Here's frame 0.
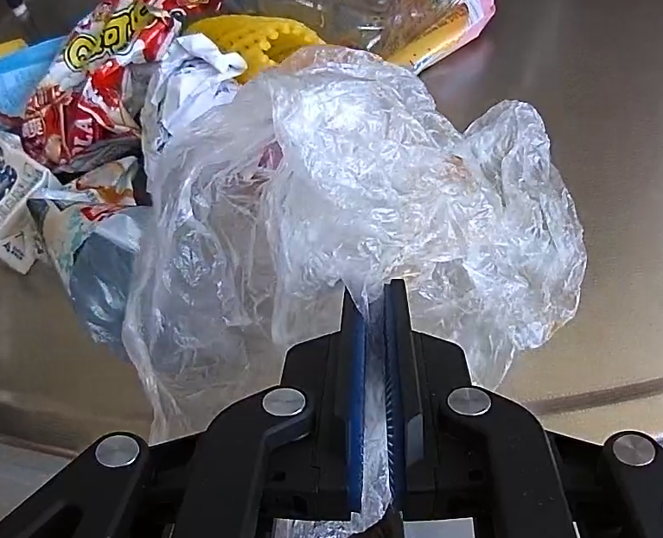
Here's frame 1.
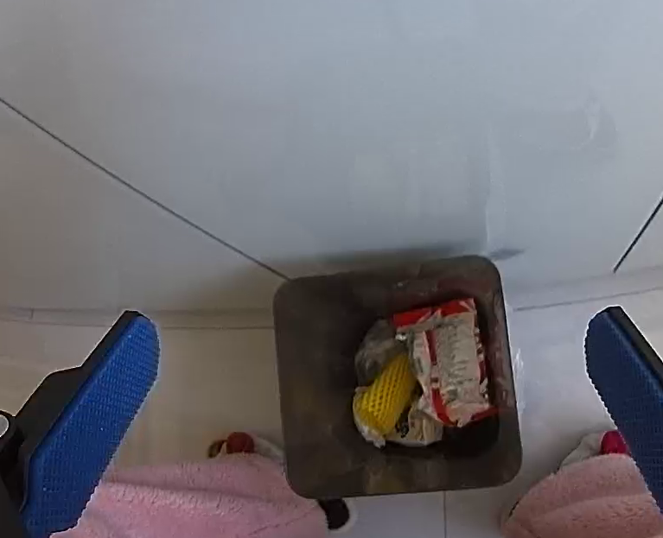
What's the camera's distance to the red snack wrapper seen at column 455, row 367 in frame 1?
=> 516 mm.
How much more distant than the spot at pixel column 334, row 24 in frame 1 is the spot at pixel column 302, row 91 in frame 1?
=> 44 mm.
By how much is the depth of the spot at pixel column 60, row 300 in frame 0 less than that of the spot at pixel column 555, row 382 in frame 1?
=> 450 mm.
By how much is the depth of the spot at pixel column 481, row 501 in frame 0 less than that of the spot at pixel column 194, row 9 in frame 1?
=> 103 mm.
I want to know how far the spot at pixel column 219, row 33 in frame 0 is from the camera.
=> 214 mm.
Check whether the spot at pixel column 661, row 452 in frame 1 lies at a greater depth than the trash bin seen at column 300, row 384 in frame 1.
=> No.
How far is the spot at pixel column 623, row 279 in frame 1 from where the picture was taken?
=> 667 mm.
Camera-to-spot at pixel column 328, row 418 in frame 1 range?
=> 533 mm.
